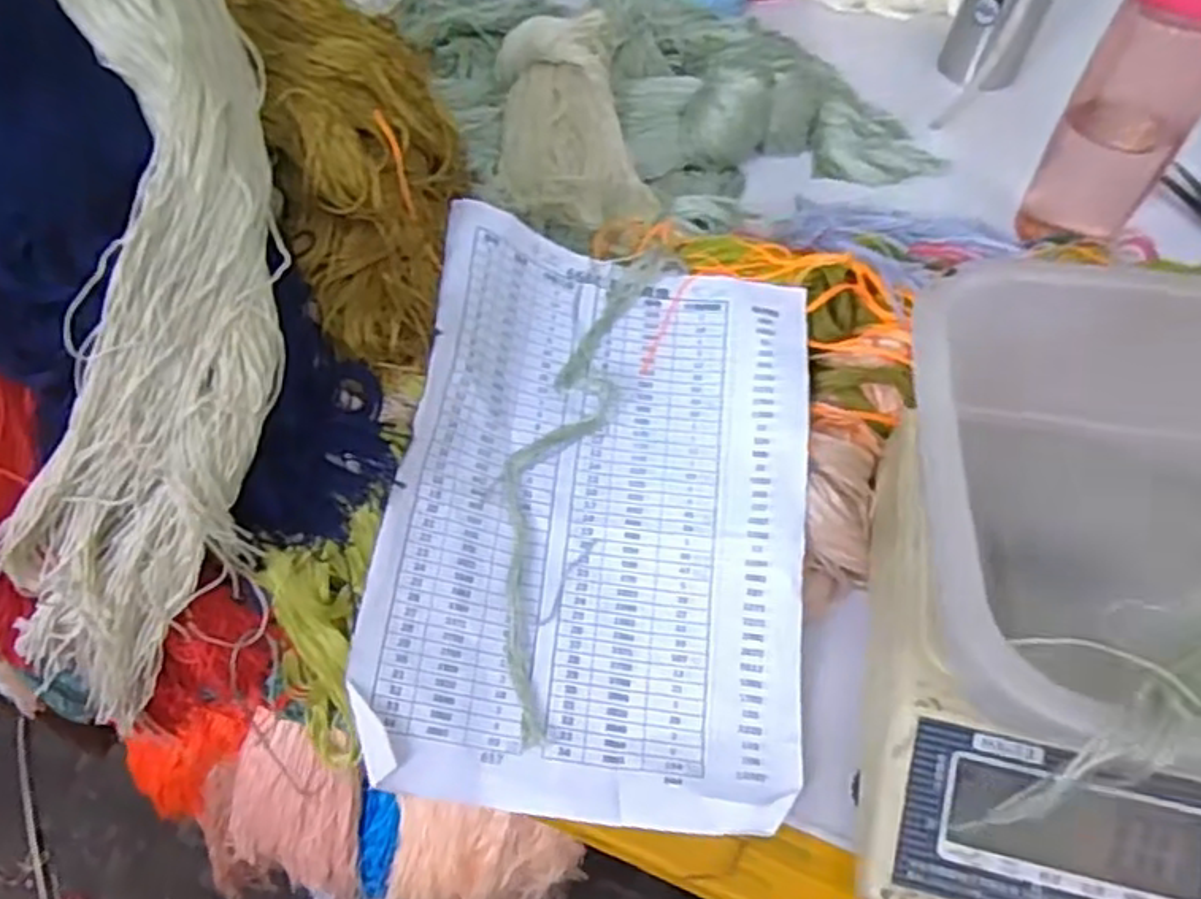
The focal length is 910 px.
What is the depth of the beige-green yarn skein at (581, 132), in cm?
63.6
